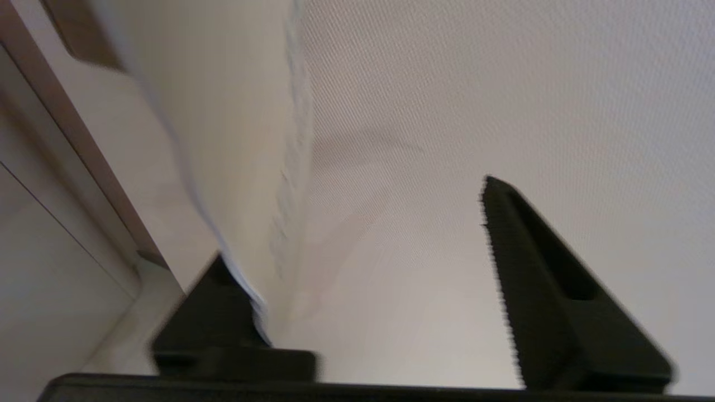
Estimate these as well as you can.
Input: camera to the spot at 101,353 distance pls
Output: 82.4cm.
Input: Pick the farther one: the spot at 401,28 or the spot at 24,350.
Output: The spot at 24,350.
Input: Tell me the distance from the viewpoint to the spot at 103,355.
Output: 82.3cm.
